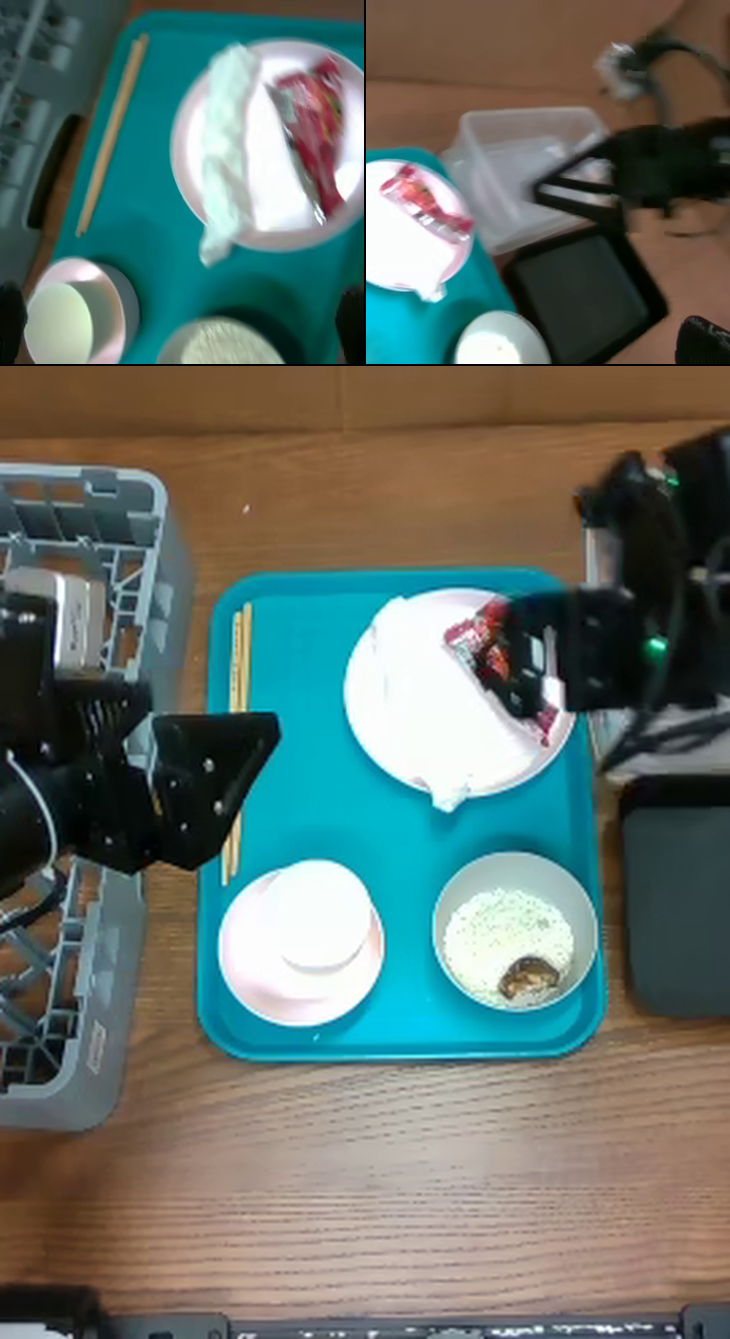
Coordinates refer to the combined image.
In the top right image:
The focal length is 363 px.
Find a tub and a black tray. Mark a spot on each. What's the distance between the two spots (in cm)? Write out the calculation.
Tub: pixel (521, 167), depth ≈ 65.9 cm
Black tray: pixel (588, 294), depth ≈ 58.6 cm
Difference across the image ≈ 23.7 cm
Depth difference = 65.9 - 58.6 = 7.3 cm
Total distance = √(difference across the image² + depth difference²) = √(23.7² + 7.3²) = 24.8 cm
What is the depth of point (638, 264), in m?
0.65
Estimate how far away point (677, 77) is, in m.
0.91
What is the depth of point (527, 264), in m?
0.55
